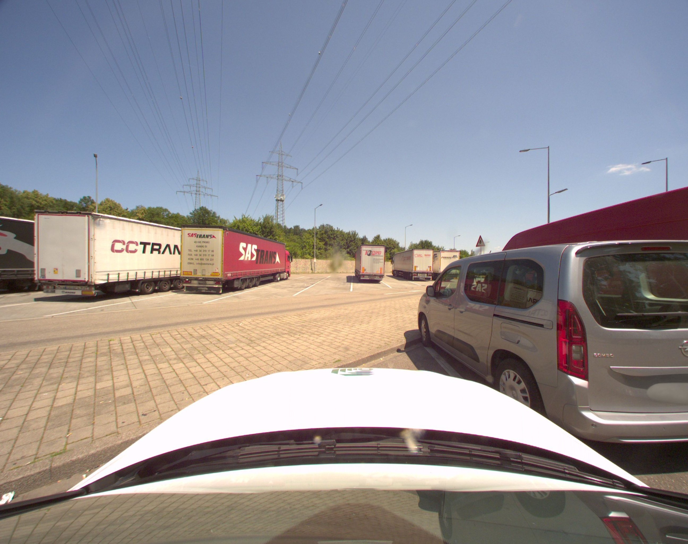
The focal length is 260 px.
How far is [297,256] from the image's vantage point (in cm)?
4934

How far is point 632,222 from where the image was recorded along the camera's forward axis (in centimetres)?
370

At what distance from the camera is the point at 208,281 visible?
15.3 metres

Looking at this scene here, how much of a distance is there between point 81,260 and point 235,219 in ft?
117

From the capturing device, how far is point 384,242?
7189cm

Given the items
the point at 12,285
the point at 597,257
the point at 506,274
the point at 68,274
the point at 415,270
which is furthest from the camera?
the point at 415,270

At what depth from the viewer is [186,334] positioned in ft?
18.4

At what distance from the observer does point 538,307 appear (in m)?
2.21

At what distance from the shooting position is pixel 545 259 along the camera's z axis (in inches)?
90.0

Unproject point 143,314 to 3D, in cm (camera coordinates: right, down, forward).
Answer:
(-739, 155, 925)

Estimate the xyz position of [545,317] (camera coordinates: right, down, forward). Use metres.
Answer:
(1.66, 0.39, 2.18)

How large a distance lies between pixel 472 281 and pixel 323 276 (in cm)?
3650

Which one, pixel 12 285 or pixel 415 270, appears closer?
pixel 12 285

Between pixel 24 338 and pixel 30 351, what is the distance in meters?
2.47

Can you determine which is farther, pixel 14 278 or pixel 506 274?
pixel 14 278

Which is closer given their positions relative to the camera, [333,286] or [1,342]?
[1,342]

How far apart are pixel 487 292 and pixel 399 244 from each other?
7306 centimetres

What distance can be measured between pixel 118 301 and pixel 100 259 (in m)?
2.04

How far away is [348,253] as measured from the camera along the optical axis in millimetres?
59905

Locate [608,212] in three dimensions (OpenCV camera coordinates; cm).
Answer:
(415, -91, 411)

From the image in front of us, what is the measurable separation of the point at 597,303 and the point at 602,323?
35cm

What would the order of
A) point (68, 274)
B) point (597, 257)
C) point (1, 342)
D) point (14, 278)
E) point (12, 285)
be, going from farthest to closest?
point (12, 285) > point (14, 278) > point (68, 274) > point (1, 342) > point (597, 257)

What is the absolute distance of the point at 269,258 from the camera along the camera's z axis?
2316 cm
